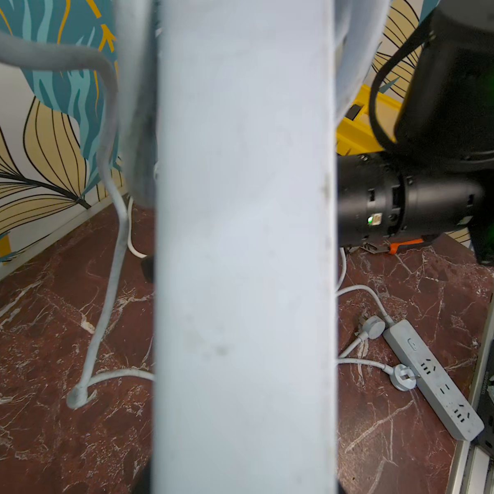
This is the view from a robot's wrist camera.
Input: need distance the plug at <402, 378> to the power strip at <462, 422>
Measure in inches. Round it. Tell me briefly.
Output: Just about 4 inches.
Input: how wide the power strip is? Measure in inches. Round it. Tell me briefly.
Output: The power strip: about 2 inches.
Input: Camera distance of the plug at <402, 378>? Measure in inches. Round it. Answer in a sentence.
Output: The camera is 18 inches from the plug at <402, 378>.
